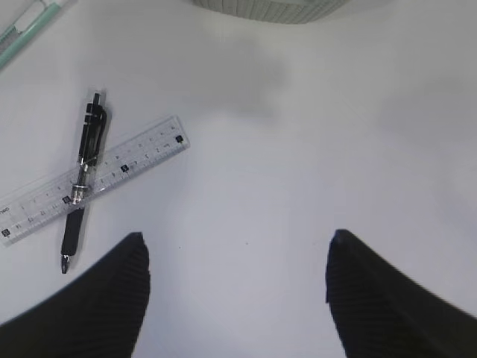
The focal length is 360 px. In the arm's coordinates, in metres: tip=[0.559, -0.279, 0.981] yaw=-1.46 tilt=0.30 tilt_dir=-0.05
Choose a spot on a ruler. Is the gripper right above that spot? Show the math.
Ruler: at (93, 180)
Going straight down, the gripper lands at: (221, 166)
Offset right in the image ≈ -0.104 m
Offset up in the image ≈ -0.009 m
Image right, in the arm's axes = (cos(yaw), sin(yaw)) = (cos(-1.46), sin(-1.46)) = (0.111, -0.994)
Image up, in the arm's axes = (-sin(yaw), cos(yaw)) = (0.994, 0.111)
Move = offset right * image right + offset up * image up = -0.104 * (0.111, -0.994) + (-0.009) * (0.994, 0.111) = (-0.020, 0.102) m
Target = tip + move = (0.559, -0.279) + (-0.020, 0.102) = (0.539, -0.177) m
Distance to move = sqrt((-0.020)^2 + 0.102^2) = 0.104 m
Lined up (within 0.02 m)? 0.104 >= 0.02, so no
